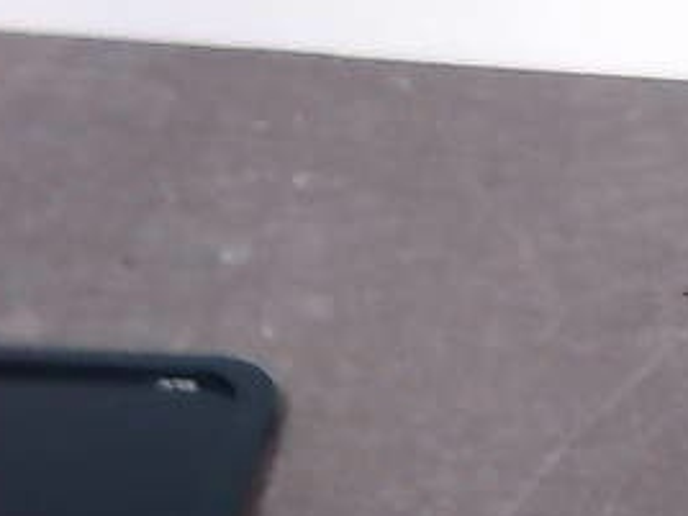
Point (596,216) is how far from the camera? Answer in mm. 533 millimeters, roughly.
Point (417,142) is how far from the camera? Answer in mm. 612 millimeters, roughly.
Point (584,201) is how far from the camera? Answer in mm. 548 millimeters, roughly.
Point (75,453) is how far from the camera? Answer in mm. 363 millimeters, roughly.
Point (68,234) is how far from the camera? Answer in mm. 505 millimeters, roughly.
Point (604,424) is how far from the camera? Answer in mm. 380 millimeters, roughly.
